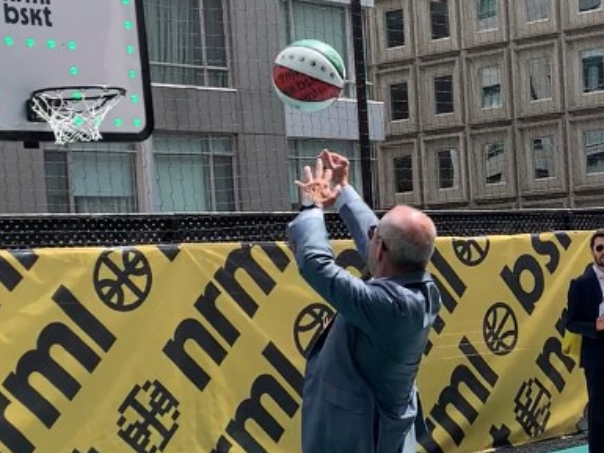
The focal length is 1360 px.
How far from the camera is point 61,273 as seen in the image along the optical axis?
10681mm

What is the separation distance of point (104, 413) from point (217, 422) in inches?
42.8

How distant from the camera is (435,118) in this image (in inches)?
2276

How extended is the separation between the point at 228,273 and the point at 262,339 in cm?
66

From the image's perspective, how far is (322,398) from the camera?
478 cm

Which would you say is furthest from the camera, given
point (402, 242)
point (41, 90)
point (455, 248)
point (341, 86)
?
point (455, 248)

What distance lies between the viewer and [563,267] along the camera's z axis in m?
14.5

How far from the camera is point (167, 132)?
28.8 metres

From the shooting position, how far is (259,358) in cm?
1185

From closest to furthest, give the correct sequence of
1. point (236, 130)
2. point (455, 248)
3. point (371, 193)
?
point (455, 248), point (371, 193), point (236, 130)

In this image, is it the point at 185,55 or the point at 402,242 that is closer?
the point at 402,242

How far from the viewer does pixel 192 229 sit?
40.3 feet

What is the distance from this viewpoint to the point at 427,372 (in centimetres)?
1291

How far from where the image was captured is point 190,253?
11493 mm

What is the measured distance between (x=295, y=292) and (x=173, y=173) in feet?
58.9

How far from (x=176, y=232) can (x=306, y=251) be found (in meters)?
7.42

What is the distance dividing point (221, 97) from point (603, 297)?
64.7 ft

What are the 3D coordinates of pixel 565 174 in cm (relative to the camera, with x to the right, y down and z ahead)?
(1035, -208, 5291)

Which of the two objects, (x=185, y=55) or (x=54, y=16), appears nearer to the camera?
(x=54, y=16)

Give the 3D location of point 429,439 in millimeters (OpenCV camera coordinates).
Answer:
(1199, 2033, 12854)

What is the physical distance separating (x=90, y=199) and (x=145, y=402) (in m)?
17.2

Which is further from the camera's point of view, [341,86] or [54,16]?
[54,16]

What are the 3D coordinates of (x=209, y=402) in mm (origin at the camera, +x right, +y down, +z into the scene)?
(-757, 1463, 11495)
